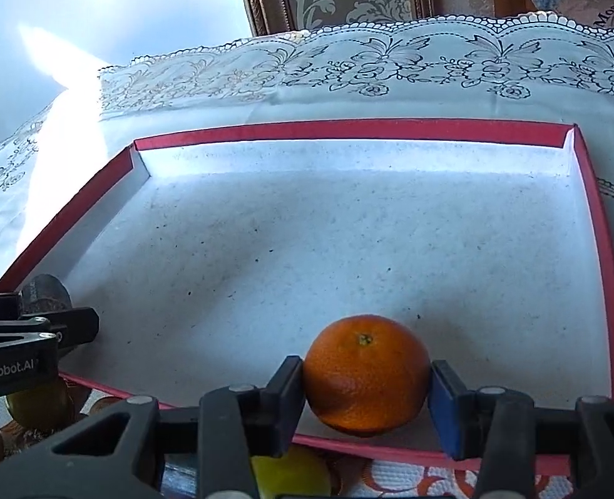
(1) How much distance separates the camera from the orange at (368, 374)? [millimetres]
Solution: 123
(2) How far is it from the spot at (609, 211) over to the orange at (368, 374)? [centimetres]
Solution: 18.0
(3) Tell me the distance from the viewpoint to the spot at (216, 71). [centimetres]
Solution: 52.8
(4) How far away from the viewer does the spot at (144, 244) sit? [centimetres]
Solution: 28.8
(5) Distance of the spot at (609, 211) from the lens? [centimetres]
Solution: 21.3
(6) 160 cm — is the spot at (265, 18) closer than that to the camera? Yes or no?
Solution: yes
